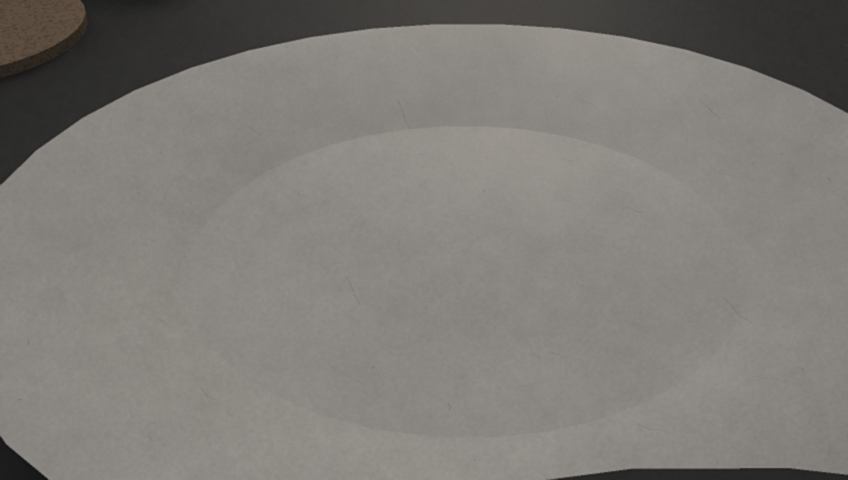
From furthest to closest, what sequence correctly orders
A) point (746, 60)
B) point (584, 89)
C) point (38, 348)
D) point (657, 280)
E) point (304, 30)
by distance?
1. point (304, 30)
2. point (746, 60)
3. point (584, 89)
4. point (657, 280)
5. point (38, 348)

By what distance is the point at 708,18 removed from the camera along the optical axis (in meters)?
0.405

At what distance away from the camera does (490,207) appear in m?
0.293

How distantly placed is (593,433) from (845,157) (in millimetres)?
118

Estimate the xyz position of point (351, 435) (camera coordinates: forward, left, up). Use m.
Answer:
(0.220, 0.014, -0.037)

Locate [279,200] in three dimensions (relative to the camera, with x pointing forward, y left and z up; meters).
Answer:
(0.297, 0.037, 0.010)

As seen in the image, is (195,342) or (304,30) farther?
(304,30)

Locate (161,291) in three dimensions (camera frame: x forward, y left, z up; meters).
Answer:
(0.261, 0.058, -0.011)

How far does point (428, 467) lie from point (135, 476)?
51mm

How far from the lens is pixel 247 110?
326 millimetres

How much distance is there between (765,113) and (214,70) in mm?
155

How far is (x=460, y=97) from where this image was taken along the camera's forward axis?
0.337m

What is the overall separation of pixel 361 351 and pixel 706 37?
0.203m

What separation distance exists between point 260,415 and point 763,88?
0.177 metres

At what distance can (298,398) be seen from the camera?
0.762ft

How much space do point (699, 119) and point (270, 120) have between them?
11.7 centimetres

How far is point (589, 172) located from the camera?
30.7 centimetres

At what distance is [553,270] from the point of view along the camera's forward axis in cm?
26.9

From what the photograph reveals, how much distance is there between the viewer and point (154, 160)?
30.2cm

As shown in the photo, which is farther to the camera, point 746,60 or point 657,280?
point 746,60

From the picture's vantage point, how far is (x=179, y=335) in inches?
9.73

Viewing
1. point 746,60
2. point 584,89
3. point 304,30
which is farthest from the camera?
point 304,30

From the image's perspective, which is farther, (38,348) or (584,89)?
(584,89)
